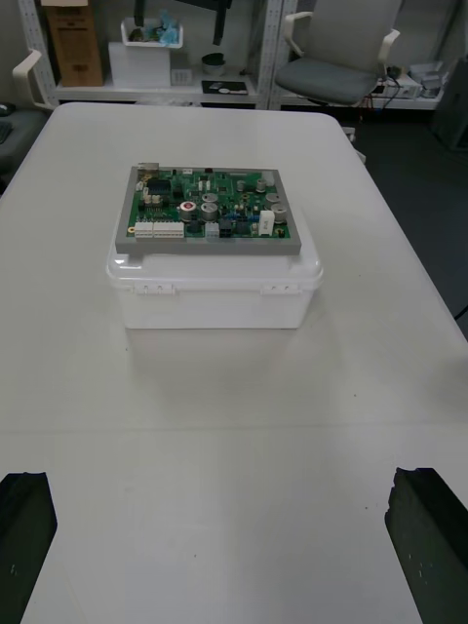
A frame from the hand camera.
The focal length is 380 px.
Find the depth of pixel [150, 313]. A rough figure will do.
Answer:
Approximately 19 inches
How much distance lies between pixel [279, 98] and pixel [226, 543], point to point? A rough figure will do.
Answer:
Approximately 112 inches
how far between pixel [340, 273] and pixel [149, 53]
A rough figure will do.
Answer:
Approximately 95 inches
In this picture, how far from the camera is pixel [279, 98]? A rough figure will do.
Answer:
Approximately 104 inches
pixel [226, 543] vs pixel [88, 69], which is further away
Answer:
Pixel [88, 69]
